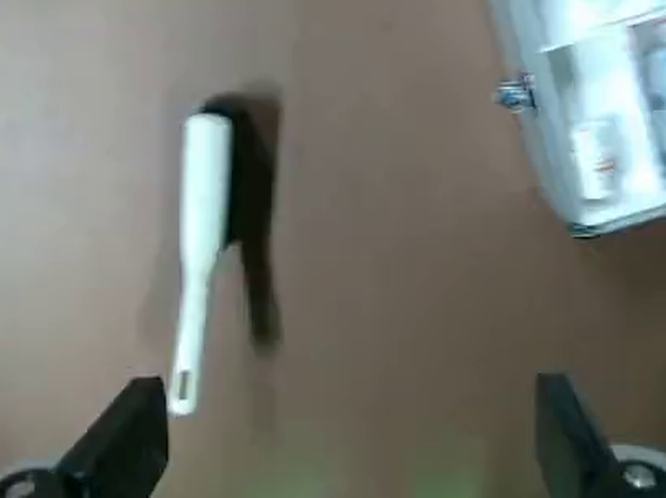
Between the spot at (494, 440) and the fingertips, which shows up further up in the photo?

the fingertips

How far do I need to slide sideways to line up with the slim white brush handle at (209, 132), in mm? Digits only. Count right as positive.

-150

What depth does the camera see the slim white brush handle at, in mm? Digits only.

549

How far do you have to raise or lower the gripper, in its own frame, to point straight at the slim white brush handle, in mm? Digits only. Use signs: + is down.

-32

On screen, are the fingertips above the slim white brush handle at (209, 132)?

no

